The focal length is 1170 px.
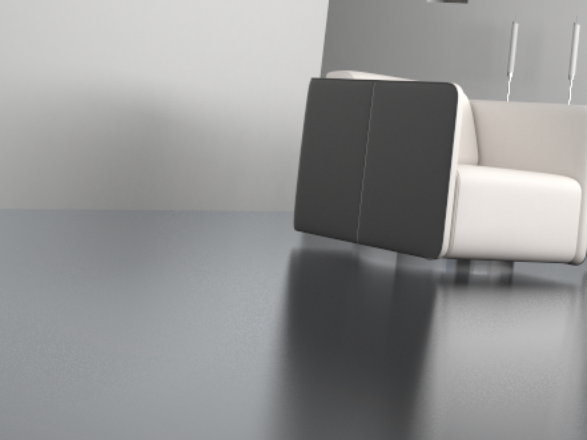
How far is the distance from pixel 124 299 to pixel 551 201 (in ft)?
6.81

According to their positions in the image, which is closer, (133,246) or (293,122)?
(133,246)

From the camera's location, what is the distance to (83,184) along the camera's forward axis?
523 centimetres

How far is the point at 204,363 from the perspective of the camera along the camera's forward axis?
6.78 ft

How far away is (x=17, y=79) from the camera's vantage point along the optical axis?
4.78 m

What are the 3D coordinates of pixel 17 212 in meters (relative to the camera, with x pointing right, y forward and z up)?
(-1.09, 4.75, 0.04)

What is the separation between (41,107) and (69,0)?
0.47 metres

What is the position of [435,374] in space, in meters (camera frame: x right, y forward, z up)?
(0.26, 2.19, -0.28)

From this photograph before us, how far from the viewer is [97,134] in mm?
5259

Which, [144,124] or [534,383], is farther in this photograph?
[144,124]

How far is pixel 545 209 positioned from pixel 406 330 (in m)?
1.73

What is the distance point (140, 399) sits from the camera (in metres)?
1.75

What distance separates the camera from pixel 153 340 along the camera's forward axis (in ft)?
7.32

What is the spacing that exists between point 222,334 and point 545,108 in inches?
100

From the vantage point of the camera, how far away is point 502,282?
4002 mm

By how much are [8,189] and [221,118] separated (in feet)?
4.97

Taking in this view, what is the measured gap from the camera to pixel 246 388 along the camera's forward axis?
6.23 ft

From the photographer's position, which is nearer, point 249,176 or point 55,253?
point 55,253

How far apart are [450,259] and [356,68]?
4280 millimetres

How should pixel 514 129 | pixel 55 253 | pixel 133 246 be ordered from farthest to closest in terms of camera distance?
1. pixel 514 129
2. pixel 133 246
3. pixel 55 253

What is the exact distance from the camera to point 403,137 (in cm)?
417

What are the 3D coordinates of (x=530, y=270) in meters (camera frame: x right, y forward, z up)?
(0.92, 4.59, -0.20)

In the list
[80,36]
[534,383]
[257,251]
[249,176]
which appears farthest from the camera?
[249,176]
